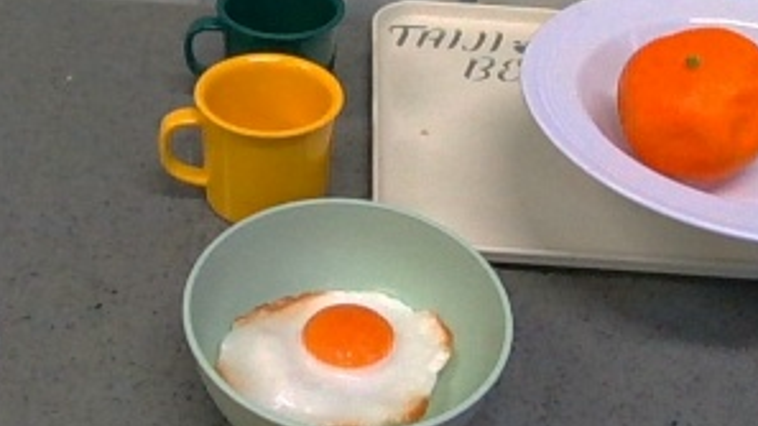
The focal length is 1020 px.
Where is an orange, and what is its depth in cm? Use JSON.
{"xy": [700, 90], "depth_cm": 48.9}
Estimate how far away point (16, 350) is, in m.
0.464
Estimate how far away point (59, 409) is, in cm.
43.6
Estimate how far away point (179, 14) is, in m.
0.750
